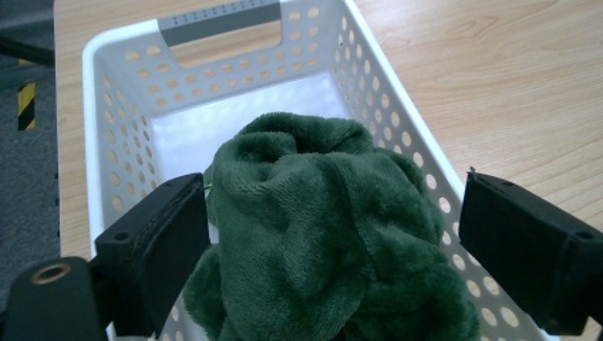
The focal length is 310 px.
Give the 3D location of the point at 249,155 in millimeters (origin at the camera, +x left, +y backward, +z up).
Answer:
(26, -155, 8)

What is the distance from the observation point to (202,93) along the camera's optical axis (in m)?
0.247

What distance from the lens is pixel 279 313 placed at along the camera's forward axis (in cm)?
11.3

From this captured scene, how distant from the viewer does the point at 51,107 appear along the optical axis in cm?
98.7

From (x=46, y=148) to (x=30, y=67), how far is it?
34.5 centimetres

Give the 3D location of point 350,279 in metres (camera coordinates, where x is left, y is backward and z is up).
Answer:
(-0.019, -0.120, -0.042)

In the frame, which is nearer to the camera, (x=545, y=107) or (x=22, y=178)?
(x=545, y=107)

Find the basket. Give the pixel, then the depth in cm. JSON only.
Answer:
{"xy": [114, 120], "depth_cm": 18.6}

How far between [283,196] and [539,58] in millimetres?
298

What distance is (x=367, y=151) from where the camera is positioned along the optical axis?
0.573ft

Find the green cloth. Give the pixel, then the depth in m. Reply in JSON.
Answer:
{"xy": [320, 235], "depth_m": 0.118}

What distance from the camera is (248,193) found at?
0.128 metres

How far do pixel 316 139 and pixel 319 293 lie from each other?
0.086 metres

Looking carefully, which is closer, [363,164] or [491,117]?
[363,164]

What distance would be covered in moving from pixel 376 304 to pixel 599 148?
247 millimetres

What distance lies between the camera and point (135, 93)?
22.3 cm

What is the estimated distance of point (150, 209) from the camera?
0.073 m

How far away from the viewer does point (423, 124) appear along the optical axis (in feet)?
0.536

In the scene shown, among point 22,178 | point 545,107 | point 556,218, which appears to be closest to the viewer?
point 556,218
